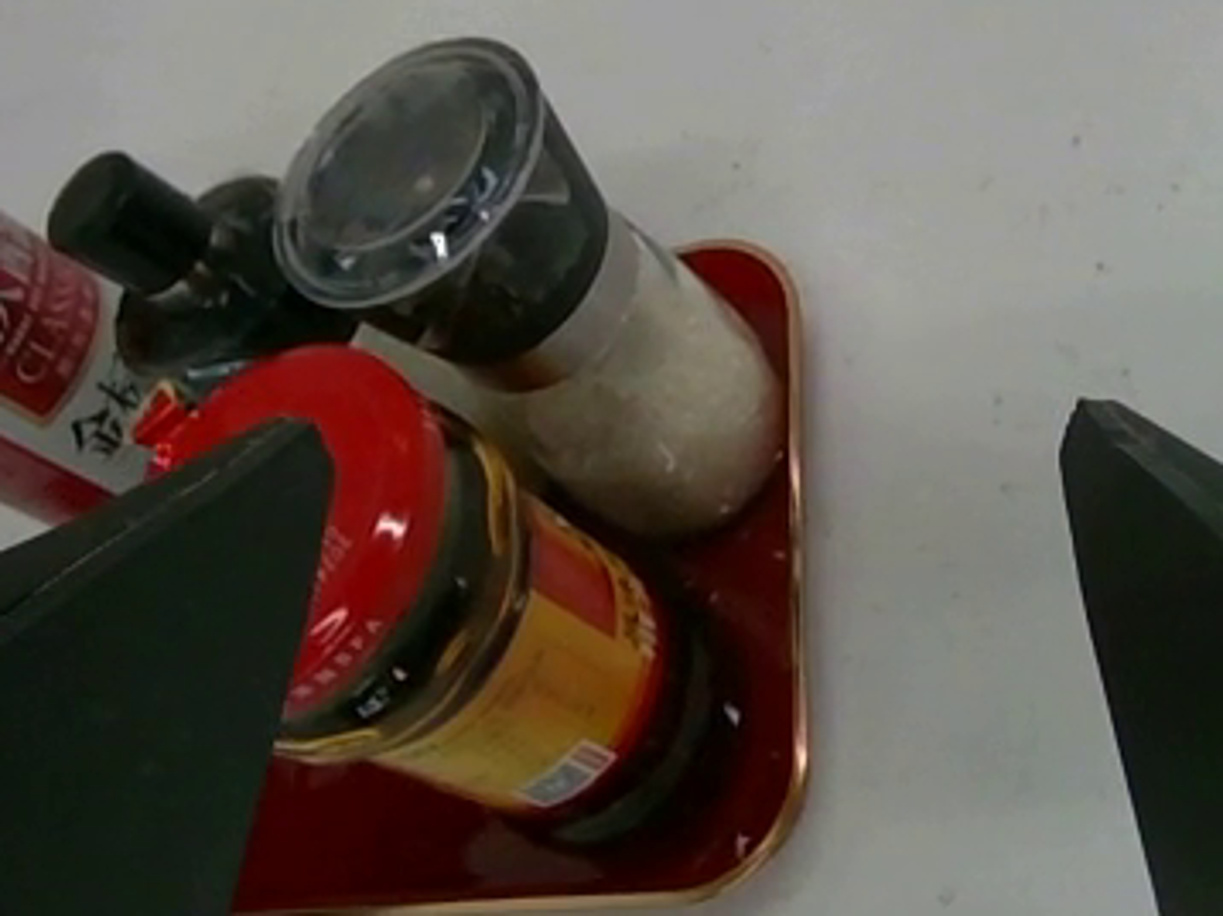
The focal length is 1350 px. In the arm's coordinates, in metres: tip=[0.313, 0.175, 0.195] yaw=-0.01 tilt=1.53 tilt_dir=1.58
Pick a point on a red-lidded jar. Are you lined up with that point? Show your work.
Red-lidded jar: at (483, 654)
Spot straight below the gripper: (1078, 820)
Offset right in the image ≈ -0.073 m
Offset up in the image ≈ 0.010 m
Image right, in the arm's axes = (cos(yaw), sin(yaw)) = (cos(-0.01), sin(-0.01)) = (1.000, -0.010)
Image up, in the arm's axes = (-sin(yaw), cos(yaw)) = (0.010, 1.000)
Move = offset right × image right + offset up × image up = -0.073 × (1.000, -0.010) + 0.010 × (0.010, 1.000) = (-0.073, 0.011) m
Goal = tip + move = (0.313, 0.175) + (-0.073, 0.011) = (0.240, 0.186) m
Length of the move = √((-0.073)² + 0.011²) = 0.074 m
Lined up (within 0.02 m)? 0.074 ≥ 0.02, so no
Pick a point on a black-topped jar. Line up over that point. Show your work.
Black-topped jar: at (445, 217)
Spot straight below the gripper: (1078, 820)
Offset right in the image ≈ -0.070 m
Offset up in the image ≈ 0.082 m
Image right, in the arm's axes = (cos(yaw), sin(yaw)) = (cos(-0.01), sin(-0.01)) = (1.000, -0.010)
Image up, in the arm's axes = (-sin(yaw), cos(yaw)) = (0.010, 1.000)
Move = offset right × image right + offset up × image up = -0.070 × (1.000, -0.010) + 0.082 × (0.010, 1.000) = (-0.069, 0.083) m
Goal = tip + move = (0.313, 0.175) + (-0.069, 0.083) = (0.244, 0.258) m
Length of the move = √((-0.069)² + 0.083²) = 0.108 m
Lined up already (within 0.02 m)? 0.108 ≥ 0.02, so no
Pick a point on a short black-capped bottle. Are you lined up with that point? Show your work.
Short black-capped bottle: at (210, 305)
Spot straight below the gripper: (1078, 820)
Offset right in the image ≈ -0.144 m
Offset up in the image ≈ 0.095 m
Image right, in the arm's axes = (cos(yaw), sin(yaw)) = (cos(-0.01), sin(-0.01)) = (1.000, -0.010)
Image up, in the arm's axes = (-sin(yaw), cos(yaw)) = (0.010, 1.000)
Move = offset right × image right + offset up × image up = -0.144 × (1.000, -0.010) + 0.095 × (0.010, 1.000) = (-0.143, 0.096) m
Goal = tip + move = (0.313, 0.175) + (-0.143, 0.096) = (0.170, 0.271) m
Length of the move = √((-0.143)² + 0.096²) = 0.172 m
Lined up (within 0.02 m)? 0.172 ≥ 0.02, so no
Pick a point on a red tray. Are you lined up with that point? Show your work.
Red tray: at (346, 835)
Spot straight below the gripper: (1078, 820)
Offset right in the image ≈ -0.183 m
Offset up in the image ≈ 0.016 m
Image right, in the arm's axes = (cos(yaw), sin(yaw)) = (cos(-0.01), sin(-0.01)) = (1.000, -0.010)
Image up, in the arm's axes = (-sin(yaw), cos(yaw)) = (0.010, 1.000)
Move = offset right × image right + offset up × image up = -0.183 × (1.000, -0.010) + 0.016 × (0.010, 1.000) = (-0.183, 0.018) m
Goal = tip + move = (0.313, 0.175) + (-0.183, 0.018) = (0.130, 0.193) m
Length of the move = √((-0.183)² + 0.018²) = 0.184 m
Lined up (within 0.02 m)? 0.184 ≥ 0.02, so no
